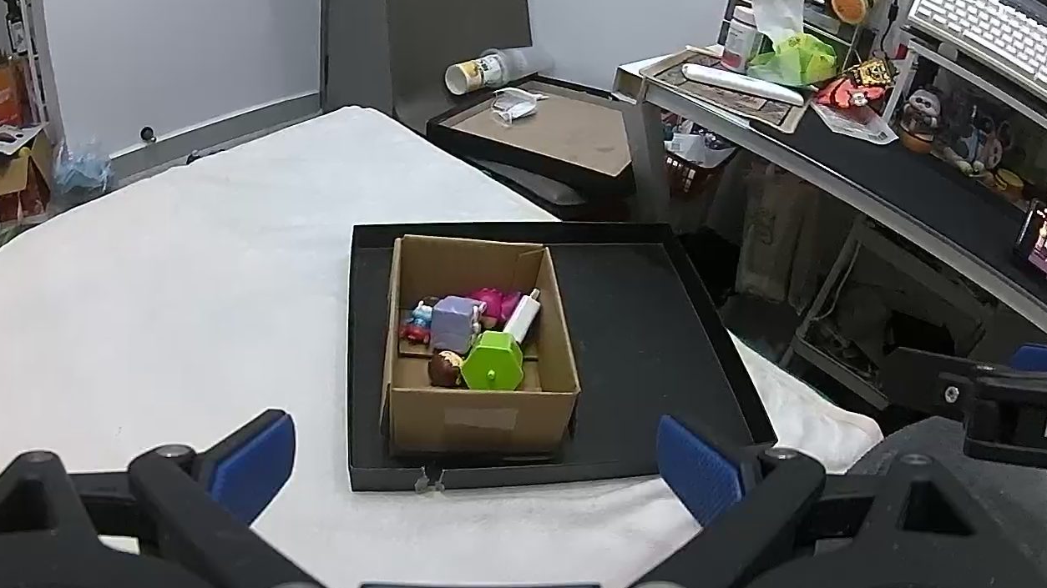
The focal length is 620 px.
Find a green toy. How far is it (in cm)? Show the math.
Position in the image: (492, 366)
Edge pixels: (465, 361), (522, 361)
Apparent size = 522 - 465 = 57 px
Real size: about 4.9 cm
Depth = focal length * real size / apparent size = 620 * 4.9 / 57 = 53.3 cm
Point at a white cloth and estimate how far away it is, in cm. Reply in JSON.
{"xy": [176, 305], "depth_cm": 61.5}
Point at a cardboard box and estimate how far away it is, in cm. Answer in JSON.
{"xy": [528, 419], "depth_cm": 47.0}
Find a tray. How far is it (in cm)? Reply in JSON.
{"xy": [654, 351], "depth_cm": 63.7}
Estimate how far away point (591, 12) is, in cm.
118.7
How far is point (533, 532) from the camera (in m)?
0.46
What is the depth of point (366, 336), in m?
0.61
